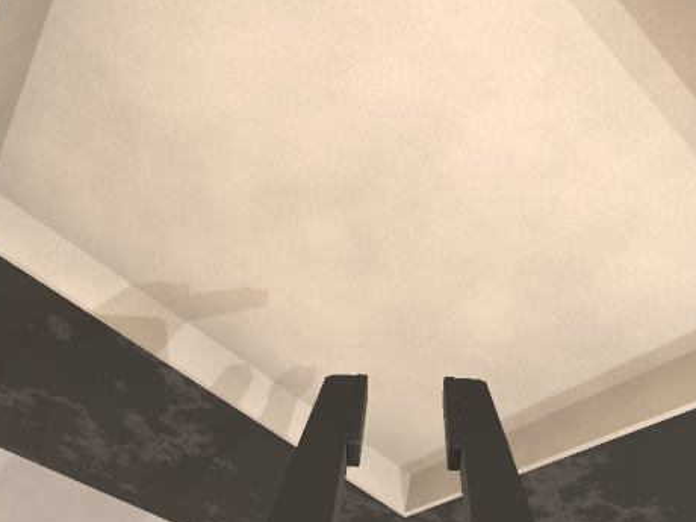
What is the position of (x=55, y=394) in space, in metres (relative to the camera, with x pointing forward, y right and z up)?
(0.263, -0.146, -0.067)

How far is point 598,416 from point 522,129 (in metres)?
0.10

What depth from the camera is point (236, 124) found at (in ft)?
0.46

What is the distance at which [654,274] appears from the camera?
13.3cm

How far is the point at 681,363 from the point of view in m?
0.14

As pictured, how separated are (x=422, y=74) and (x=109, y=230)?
4.81 inches

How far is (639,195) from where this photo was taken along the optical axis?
121mm

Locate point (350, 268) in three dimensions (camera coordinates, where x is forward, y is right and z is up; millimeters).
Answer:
(161, 1, -2)

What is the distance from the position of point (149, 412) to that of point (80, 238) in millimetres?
106

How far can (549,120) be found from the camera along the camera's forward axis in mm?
117

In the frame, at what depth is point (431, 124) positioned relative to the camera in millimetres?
126

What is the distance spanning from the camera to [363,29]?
0.384 ft

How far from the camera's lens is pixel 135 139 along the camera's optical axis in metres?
0.15

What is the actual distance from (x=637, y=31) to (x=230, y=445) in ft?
0.79
